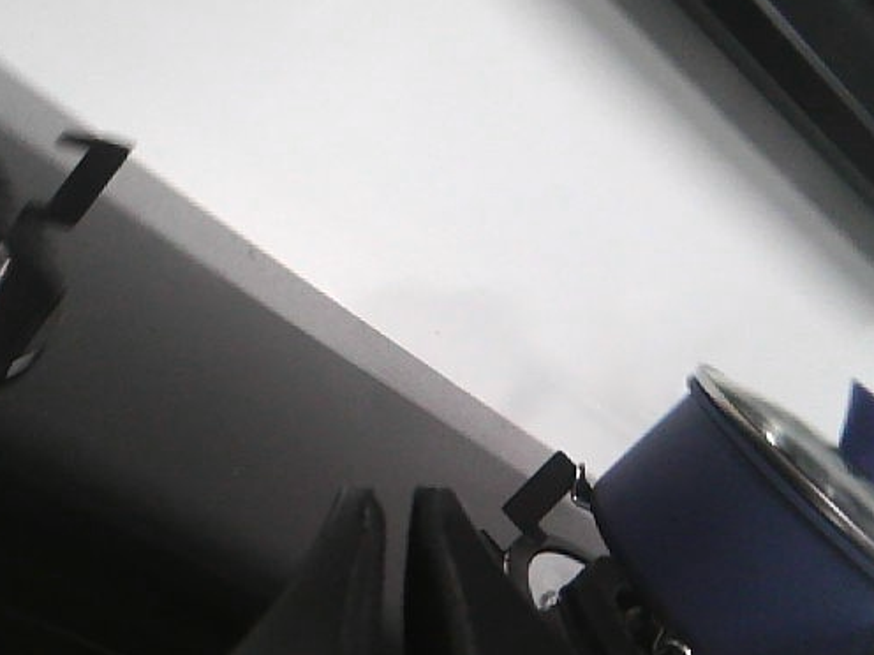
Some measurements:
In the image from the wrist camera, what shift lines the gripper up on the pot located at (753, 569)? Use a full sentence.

Centering the claw on the pot located at (753, 569) means moving it 5.8 inches right and 6.1 inches down.

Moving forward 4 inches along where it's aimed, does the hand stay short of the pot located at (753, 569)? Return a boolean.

True

